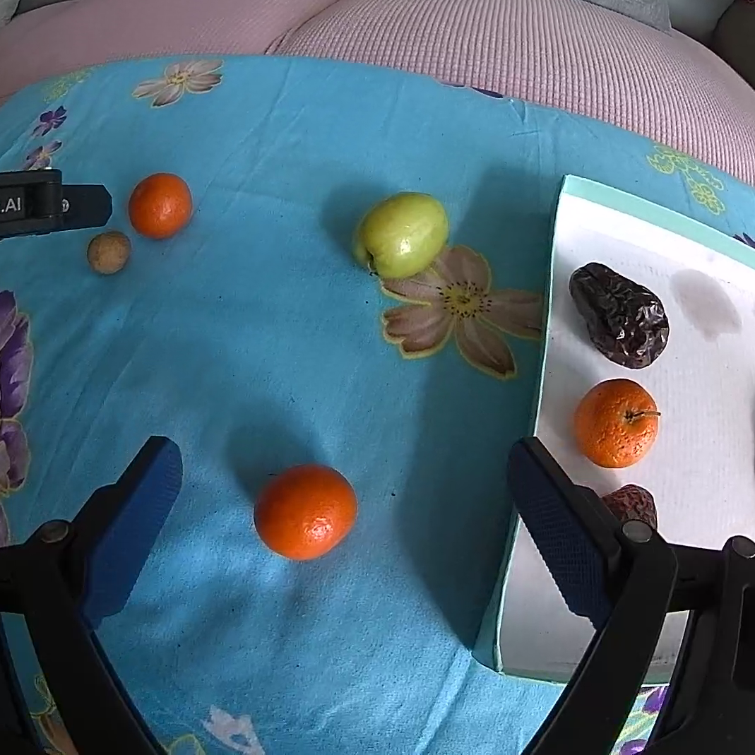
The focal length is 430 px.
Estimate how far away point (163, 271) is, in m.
0.219
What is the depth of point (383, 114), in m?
0.279
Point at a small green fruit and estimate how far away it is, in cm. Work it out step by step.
Location: (403, 233)
Endpoints: (371, 208), (432, 260)
Size in pixels = √((432 − 371)² + (260 − 208)²) = 80 px
True size ≈ 3.7 cm
Depth = focal length × true size / size in pixels = 430 × 3.7 / 80 = 19.9 cm
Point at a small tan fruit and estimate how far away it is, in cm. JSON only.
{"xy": [109, 253], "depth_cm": 21.2}
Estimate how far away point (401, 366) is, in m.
0.186
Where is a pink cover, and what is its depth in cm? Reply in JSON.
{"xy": [520, 42], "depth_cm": 35.0}
